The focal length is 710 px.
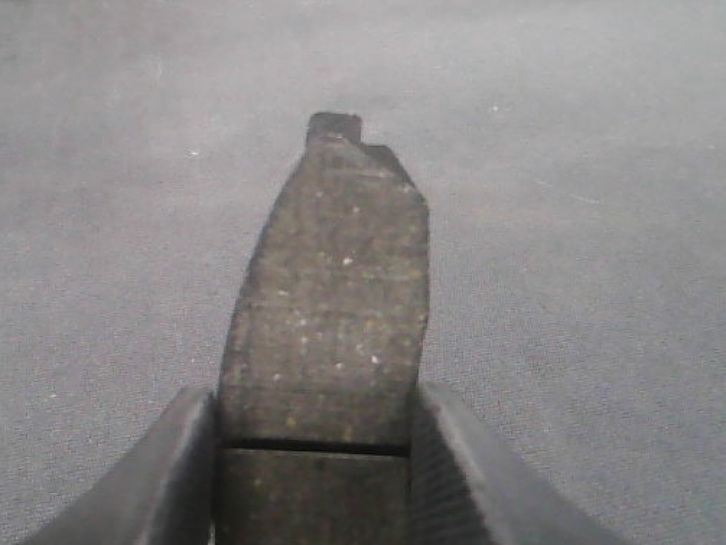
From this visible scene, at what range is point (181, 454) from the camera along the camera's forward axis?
0.092m

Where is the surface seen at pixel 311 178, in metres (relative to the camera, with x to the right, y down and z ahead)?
(-0.010, -0.019, 0.141)

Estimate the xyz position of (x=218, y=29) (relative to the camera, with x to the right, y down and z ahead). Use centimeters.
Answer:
(-16.5, -27.9, 80.4)

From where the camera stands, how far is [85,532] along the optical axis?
0.072 meters

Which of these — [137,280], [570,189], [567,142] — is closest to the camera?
[137,280]

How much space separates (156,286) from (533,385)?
0.246 metres

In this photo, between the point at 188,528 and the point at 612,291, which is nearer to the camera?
the point at 188,528

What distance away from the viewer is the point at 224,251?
49.9 centimetres

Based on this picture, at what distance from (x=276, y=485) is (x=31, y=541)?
0.051m

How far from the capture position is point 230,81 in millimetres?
702

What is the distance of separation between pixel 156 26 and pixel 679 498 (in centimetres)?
71.0

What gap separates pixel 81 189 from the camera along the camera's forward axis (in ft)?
1.814

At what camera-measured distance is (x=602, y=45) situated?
776 millimetres

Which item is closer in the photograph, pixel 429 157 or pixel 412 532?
pixel 412 532

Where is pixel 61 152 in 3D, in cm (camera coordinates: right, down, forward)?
(-25.8, -10.3, 59.5)

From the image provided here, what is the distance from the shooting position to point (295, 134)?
624 millimetres

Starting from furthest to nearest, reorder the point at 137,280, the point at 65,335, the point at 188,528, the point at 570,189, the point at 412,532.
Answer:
the point at 570,189, the point at 137,280, the point at 65,335, the point at 412,532, the point at 188,528

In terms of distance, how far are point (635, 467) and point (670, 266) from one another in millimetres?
173

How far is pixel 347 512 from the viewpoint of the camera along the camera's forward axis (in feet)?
0.385

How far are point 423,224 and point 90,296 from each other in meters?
0.374

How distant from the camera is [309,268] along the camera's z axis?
0.134 meters

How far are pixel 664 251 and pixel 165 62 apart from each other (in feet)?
1.689

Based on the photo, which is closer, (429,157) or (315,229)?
(315,229)
